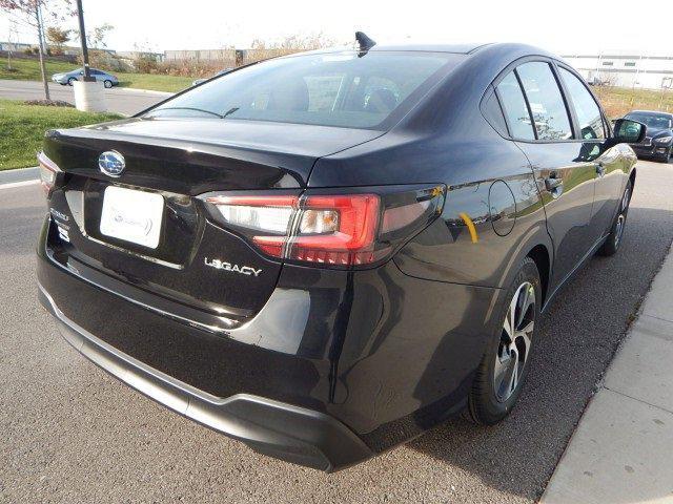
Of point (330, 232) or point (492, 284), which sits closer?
point (330, 232)

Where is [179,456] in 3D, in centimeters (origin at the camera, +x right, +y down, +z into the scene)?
(-63, 82, 212)

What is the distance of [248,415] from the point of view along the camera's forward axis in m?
1.57

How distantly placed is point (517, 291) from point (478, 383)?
1.42 feet

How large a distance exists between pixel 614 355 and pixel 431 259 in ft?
6.65

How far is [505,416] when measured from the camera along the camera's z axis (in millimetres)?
2377

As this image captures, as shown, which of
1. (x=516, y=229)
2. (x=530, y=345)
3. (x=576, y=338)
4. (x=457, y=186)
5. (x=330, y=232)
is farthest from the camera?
(x=576, y=338)

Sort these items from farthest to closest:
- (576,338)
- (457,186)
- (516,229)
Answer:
1. (576,338)
2. (516,229)
3. (457,186)

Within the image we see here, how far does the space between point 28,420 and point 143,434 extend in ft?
1.75

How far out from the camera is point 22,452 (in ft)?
6.96

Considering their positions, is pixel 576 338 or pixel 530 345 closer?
pixel 530 345

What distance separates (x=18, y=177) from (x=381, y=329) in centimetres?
791

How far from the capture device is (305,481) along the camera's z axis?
2.02 m

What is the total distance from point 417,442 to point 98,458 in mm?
1299

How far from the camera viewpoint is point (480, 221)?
1.84 metres

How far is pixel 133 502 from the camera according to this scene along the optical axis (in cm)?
189

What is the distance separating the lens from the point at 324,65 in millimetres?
2598

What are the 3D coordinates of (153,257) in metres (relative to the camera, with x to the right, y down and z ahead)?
(-0.60, 0.02, 1.74)

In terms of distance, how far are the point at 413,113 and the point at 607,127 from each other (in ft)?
8.48

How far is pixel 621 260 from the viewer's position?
484 cm

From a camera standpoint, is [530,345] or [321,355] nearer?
[321,355]

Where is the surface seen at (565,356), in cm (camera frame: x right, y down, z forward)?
(130, 60, 301)

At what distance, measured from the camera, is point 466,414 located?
2.22 meters
